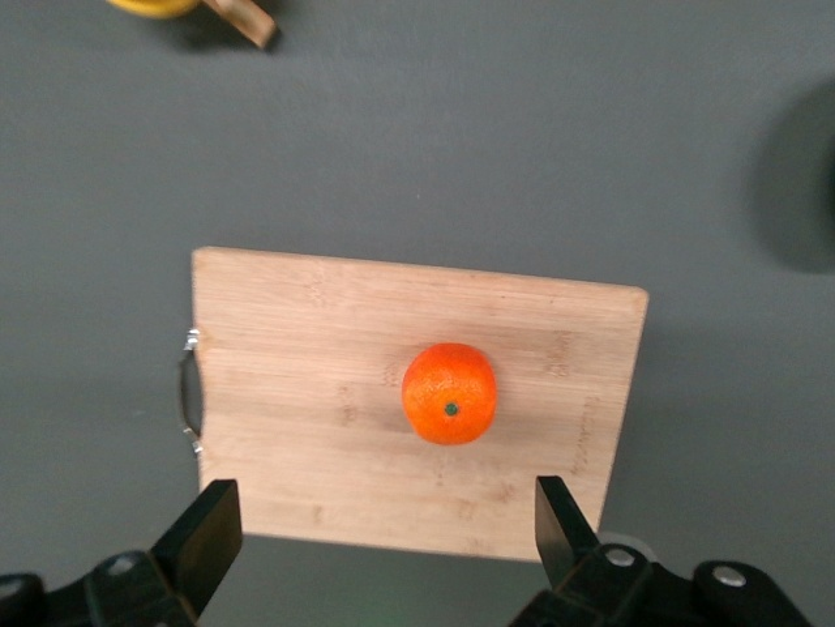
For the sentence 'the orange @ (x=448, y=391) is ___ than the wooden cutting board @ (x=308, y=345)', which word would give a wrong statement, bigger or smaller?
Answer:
bigger
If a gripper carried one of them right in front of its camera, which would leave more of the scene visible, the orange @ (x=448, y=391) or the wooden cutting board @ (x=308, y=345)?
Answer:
the orange
